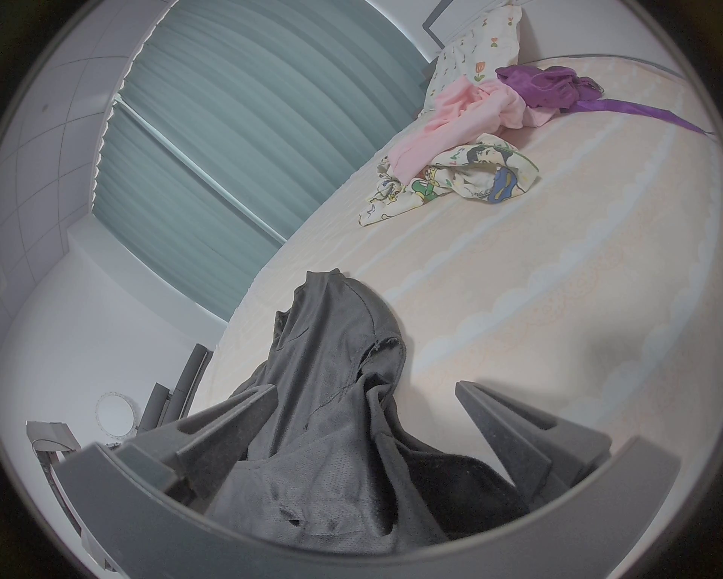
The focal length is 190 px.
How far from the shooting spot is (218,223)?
1.484m

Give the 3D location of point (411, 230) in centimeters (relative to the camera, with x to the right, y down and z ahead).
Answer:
(6.4, -7.5, 23.8)

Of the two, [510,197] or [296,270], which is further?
[296,270]

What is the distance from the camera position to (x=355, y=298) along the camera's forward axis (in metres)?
0.208

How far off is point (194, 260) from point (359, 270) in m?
2.251

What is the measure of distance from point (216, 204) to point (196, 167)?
361 mm

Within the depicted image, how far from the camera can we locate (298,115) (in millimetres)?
1041

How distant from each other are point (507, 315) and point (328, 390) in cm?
15.5

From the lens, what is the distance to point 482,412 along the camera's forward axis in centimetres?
6.4

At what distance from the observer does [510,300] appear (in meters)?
0.107

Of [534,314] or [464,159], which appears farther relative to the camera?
[464,159]

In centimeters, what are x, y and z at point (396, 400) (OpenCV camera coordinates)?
(2.5, 7.7, 12.3)

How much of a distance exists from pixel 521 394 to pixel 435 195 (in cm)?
24.5

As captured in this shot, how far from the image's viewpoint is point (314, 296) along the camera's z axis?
32.2cm

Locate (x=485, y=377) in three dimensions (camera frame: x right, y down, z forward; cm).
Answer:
(7.1, 5.0, 9.4)

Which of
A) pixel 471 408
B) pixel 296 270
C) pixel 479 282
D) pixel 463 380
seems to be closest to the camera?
pixel 471 408

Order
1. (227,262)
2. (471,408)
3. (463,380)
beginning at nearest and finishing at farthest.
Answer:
(471,408), (463,380), (227,262)

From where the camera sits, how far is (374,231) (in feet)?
1.027

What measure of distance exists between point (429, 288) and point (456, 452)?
0.401ft

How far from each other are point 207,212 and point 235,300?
105.5cm

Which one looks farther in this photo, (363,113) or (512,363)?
(363,113)

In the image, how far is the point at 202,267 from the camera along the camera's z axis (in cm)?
172.2

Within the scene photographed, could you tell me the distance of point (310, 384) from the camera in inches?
7.41
